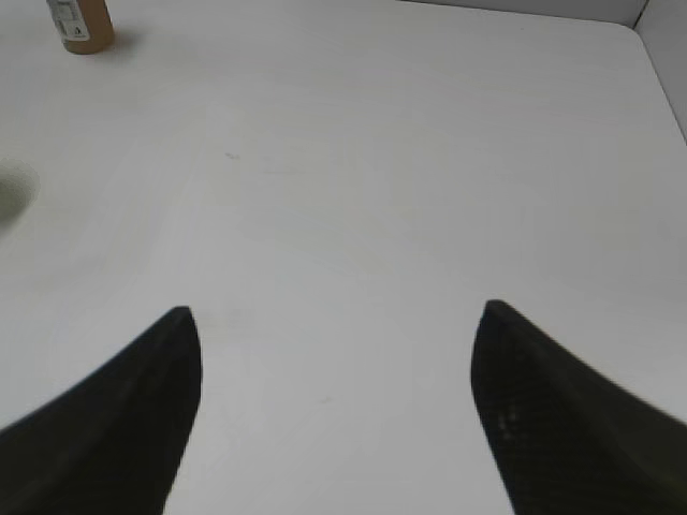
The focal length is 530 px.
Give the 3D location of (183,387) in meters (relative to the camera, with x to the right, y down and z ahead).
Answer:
(-0.033, 0.030, 0.106)

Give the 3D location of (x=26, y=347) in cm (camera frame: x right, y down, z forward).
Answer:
(-20.0, 6.8, 33.2)

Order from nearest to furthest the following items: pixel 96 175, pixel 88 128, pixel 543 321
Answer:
pixel 543 321, pixel 96 175, pixel 88 128

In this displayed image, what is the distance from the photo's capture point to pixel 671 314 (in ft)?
1.195

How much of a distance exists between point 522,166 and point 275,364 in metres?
0.264

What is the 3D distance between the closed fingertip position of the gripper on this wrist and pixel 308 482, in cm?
20.3

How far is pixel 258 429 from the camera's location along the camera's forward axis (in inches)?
12.09

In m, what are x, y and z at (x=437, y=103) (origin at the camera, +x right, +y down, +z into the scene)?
(0.085, -0.125, 0.491)

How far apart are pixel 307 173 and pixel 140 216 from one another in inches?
5.25

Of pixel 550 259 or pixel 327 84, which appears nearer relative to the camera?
pixel 550 259

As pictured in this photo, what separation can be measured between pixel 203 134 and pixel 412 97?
195 millimetres

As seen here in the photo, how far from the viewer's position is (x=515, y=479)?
102mm

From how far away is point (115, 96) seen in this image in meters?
0.482

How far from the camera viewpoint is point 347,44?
1.779 feet

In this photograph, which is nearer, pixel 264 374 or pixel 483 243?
pixel 264 374

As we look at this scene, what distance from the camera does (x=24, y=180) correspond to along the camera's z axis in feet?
1.367

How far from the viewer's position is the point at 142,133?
17.84 inches

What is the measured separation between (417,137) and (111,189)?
256 mm

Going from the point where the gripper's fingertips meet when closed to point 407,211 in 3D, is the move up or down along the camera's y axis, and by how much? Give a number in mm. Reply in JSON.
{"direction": "up", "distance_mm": 46}

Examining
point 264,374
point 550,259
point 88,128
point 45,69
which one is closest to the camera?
point 264,374

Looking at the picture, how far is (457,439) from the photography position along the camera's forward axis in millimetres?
309

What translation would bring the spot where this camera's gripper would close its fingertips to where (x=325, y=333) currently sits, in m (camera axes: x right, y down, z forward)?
(-0.012, 0.037, 0.225)

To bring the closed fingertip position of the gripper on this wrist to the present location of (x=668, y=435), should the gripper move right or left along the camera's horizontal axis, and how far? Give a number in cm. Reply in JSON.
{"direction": "right", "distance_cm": 4.4}

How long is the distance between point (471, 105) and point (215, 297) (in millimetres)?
294

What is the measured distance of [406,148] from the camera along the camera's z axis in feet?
1.491

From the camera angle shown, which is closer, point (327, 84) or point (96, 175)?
point (96, 175)

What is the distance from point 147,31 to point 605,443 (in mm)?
579
